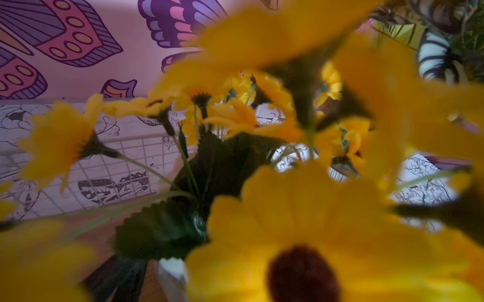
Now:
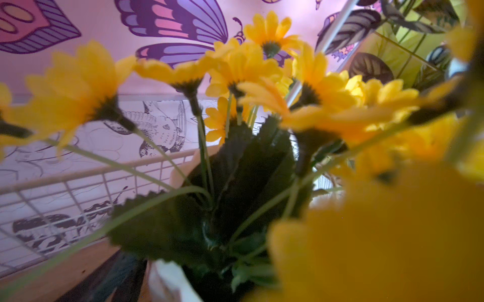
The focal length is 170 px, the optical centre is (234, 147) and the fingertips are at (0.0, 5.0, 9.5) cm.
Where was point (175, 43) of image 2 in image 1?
[192, 51]
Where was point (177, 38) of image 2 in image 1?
[194, 47]
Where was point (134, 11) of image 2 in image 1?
[160, 28]
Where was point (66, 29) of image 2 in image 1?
[113, 46]
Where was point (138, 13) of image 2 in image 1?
[163, 29]
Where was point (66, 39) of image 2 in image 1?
[112, 54]
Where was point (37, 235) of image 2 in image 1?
[93, 191]
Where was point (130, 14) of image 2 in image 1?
[157, 30]
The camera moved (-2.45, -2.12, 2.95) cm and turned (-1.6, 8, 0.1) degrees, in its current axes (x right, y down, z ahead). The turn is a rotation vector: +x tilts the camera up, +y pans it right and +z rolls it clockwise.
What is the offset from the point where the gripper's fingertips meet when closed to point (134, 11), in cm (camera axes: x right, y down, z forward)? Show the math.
In image 1: (160, 28)
Lens distortion: small
With the camera's turn undone = (160, 28) rotated by (1.6, -8, -0.1) degrees = (127, 11)
Disparity in x = 127 - 134 = -7 px, too small to triangulate
Depth by eye ≈ 18.9 cm
Right of the camera ≈ -11.1 cm
Down from the camera ≈ -14.3 cm
From the fingertips = (right, down, depth) - fingertips = (-11.1, -14.3, 18.9) - (0.0, 5.0, 9.5) = (-11.1, -19.3, 9.4) cm
If I closed now, would that point be between the fingertips? no
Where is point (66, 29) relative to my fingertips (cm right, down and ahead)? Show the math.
In image 1: (113, 46)
Lens distortion: small
With the camera's turn undone = (113, 46) rotated by (1.6, -8, -0.1) degrees = (70, 27)
Disparity in x = 70 - 66 = 4 px, too small to triangulate
Depth by eye ≈ 17.1 cm
Right of the camera ≈ -16.9 cm
Down from the camera ≈ -11.3 cm
From the fingertips = (right, down, depth) - fingertips = (-16.9, -11.3, 17.1) - (0.0, 5.0, 9.5) = (-16.9, -16.3, 7.6) cm
If I closed now, would that point be between the fingertips? no
